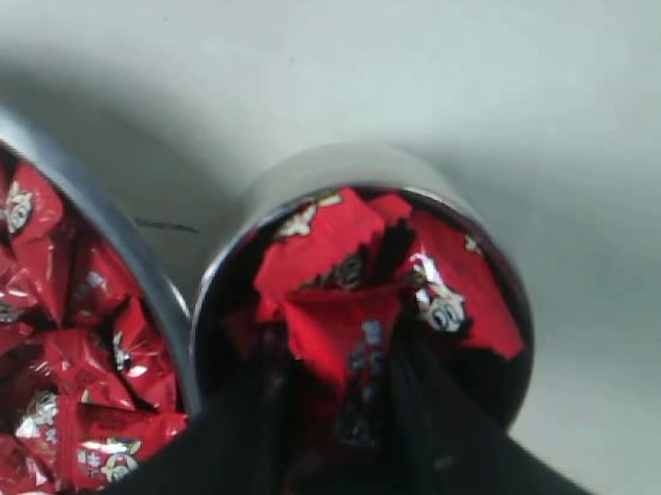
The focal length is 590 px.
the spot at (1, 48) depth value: 175 millimeters
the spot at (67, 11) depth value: 173 millimeters
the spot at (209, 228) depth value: 189 millimeters
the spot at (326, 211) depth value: 109 millimeters
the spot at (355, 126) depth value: 182 millimeters
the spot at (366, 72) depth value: 178 millimeters
